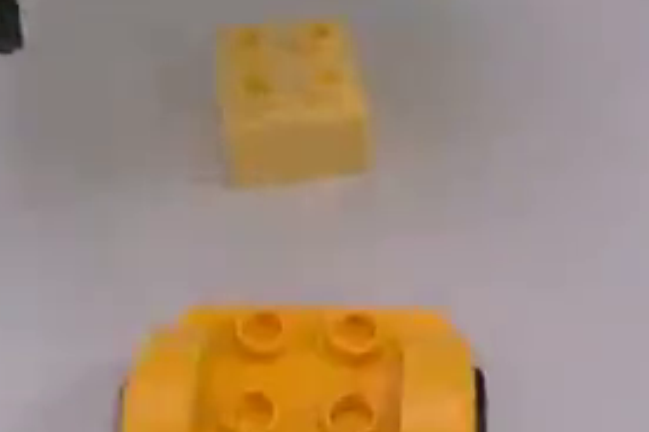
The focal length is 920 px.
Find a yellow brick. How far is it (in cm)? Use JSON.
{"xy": [295, 106], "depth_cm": 20.4}
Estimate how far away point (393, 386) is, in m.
0.153
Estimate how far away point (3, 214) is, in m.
0.211
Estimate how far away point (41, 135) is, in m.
0.227
